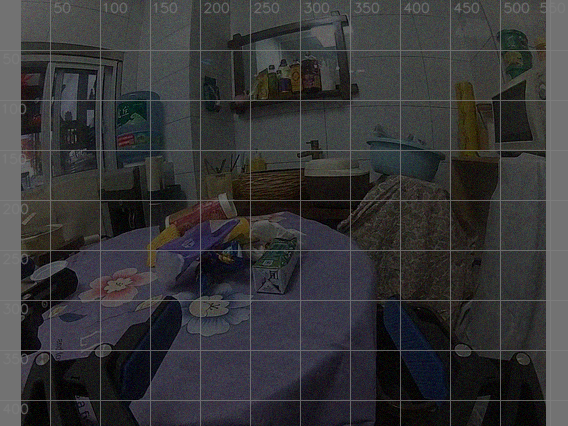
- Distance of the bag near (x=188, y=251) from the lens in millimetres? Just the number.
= 368
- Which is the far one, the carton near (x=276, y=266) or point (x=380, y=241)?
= point (x=380, y=241)
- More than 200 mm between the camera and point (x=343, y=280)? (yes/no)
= Yes.
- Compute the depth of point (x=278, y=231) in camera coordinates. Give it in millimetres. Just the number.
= 468
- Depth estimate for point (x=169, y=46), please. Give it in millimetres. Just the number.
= 1135
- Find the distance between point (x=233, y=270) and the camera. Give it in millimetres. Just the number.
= 445
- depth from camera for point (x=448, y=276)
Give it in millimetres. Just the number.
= 797
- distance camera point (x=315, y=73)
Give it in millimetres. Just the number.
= 1183
